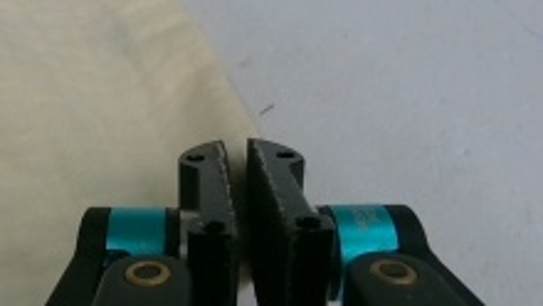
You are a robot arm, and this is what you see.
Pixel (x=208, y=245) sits 7.4 centimeters from the camera.
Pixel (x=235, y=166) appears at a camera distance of 10.7 centimeters.
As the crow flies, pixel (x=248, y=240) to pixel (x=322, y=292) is 2.1 centimeters.
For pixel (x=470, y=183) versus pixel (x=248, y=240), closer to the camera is pixel (x=248, y=240).
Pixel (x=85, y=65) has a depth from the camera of 11.0 centimeters.
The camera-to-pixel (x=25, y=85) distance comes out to 10.3 centimeters.
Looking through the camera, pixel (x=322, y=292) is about 8.0 centimeters away.
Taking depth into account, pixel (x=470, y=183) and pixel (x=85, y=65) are 10.0 centimeters apart.
